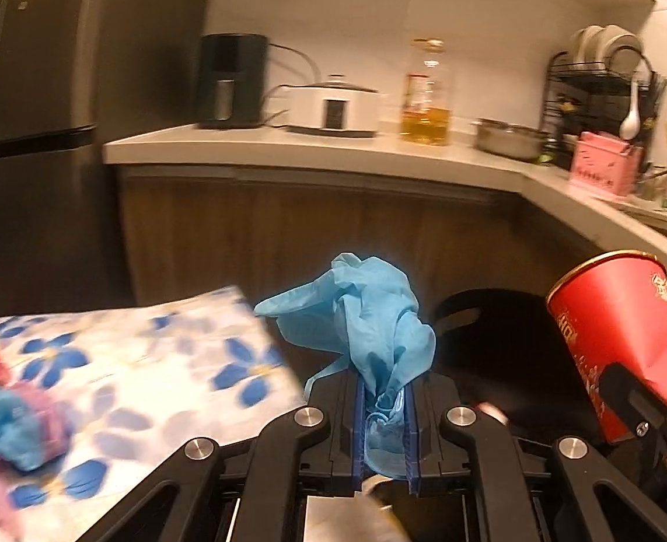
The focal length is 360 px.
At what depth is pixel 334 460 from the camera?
7.0cm

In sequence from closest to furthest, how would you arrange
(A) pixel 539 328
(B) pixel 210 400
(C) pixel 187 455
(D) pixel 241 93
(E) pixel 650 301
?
(C) pixel 187 455, (E) pixel 650 301, (B) pixel 210 400, (A) pixel 539 328, (D) pixel 241 93

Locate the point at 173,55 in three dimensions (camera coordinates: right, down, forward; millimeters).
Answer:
(-530, -660, 905)

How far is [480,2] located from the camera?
965mm

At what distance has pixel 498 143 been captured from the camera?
1.00m

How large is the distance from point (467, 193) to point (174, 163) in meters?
0.67

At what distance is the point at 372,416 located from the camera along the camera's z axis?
0.10 m

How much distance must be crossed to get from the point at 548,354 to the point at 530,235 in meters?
0.41

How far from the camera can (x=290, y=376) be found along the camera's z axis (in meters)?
0.35

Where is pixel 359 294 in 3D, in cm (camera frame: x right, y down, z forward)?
(0.8, 0.7, 11.5)

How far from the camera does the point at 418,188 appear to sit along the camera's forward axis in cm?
74.8

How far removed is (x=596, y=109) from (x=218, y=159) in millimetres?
1211

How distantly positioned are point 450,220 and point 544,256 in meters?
0.23

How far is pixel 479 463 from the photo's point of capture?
2.34 inches

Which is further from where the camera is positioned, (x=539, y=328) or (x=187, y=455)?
(x=539, y=328)

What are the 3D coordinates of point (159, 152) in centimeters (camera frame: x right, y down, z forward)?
(-39.9, -25.7, 71.2)

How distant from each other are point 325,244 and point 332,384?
0.72 m

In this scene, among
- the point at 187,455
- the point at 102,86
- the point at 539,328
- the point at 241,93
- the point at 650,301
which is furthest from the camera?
the point at 241,93

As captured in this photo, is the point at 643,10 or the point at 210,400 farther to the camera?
the point at 643,10

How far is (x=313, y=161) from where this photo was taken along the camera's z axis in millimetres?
720

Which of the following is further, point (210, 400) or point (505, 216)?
point (505, 216)

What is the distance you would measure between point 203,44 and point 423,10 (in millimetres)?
753

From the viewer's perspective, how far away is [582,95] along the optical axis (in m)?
1.02
